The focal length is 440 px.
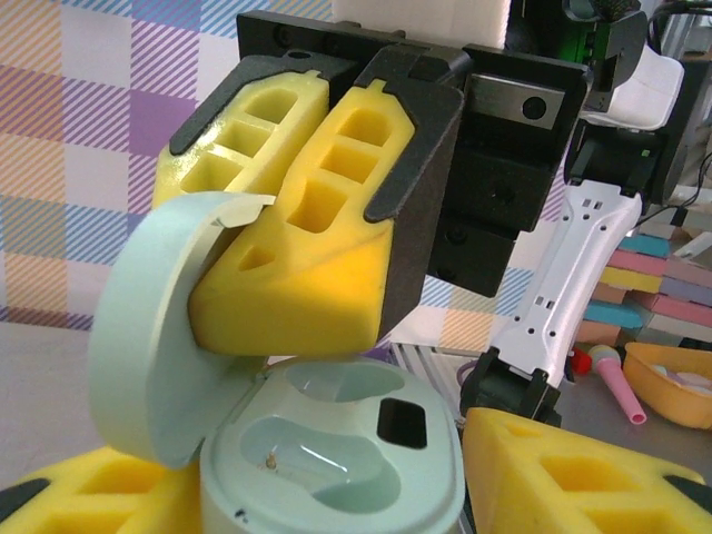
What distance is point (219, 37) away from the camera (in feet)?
1.94

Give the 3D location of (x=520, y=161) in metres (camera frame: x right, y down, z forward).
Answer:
(0.045, -0.028, 0.114)

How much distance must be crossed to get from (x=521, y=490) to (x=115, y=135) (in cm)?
69.8

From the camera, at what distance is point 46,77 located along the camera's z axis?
0.59m

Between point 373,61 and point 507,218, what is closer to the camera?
point 373,61

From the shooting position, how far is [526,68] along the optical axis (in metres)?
0.11

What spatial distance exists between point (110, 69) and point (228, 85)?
617 mm

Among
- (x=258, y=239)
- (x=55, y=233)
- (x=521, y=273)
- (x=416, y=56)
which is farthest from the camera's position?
(x=521, y=273)

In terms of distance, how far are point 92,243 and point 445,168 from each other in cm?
70.3

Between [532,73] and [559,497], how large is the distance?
0.10 meters

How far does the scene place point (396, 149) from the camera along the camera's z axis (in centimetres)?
8.5

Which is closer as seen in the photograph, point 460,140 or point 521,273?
point 460,140

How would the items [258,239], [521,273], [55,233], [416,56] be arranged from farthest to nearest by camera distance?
[521,273]
[55,233]
[416,56]
[258,239]

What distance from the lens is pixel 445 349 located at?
30.12 inches

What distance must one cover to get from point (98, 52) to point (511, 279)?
708 mm

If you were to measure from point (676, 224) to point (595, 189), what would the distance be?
464 millimetres

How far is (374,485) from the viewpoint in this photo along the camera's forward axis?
0.211 feet

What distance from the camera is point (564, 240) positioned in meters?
0.41

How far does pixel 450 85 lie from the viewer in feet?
0.32

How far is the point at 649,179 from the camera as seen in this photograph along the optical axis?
38.8 centimetres

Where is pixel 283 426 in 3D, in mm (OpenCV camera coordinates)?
(-11, 26, 71)

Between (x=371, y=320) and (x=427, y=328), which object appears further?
(x=427, y=328)

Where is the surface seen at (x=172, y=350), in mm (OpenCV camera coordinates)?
(-25, 12, 63)
